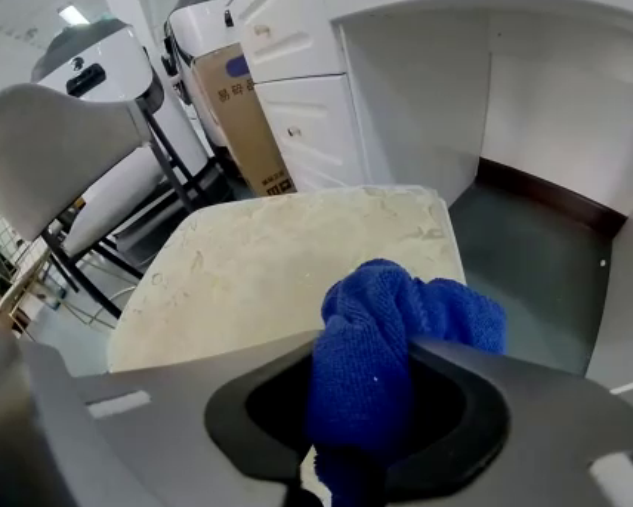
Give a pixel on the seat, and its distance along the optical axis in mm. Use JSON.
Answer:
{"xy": [272, 263], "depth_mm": 193}

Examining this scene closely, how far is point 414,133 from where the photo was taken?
39.9cm

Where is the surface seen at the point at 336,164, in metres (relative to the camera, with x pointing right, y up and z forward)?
(0.038, 0.187, 0.448)

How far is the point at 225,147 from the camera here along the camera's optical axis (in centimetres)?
115.8

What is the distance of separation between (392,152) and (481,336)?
1.314ft

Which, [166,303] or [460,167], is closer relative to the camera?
[166,303]

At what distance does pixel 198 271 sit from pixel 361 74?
33.9cm

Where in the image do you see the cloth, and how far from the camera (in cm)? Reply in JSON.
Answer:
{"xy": [385, 330], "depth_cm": 8.1}

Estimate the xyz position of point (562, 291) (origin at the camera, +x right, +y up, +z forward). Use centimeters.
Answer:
(69.4, -14.7, 41.7)

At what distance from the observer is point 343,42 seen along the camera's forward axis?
225 millimetres

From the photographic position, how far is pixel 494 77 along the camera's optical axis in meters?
0.430

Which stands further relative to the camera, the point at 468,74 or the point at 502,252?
the point at 502,252

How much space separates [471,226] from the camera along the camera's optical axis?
0.644 m

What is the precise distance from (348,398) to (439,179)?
0.664m

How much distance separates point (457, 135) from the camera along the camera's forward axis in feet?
1.649

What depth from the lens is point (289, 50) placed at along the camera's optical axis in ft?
1.018

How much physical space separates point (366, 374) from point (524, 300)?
680 millimetres

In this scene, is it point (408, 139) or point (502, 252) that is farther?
point (502, 252)

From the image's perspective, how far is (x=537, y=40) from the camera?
249 mm
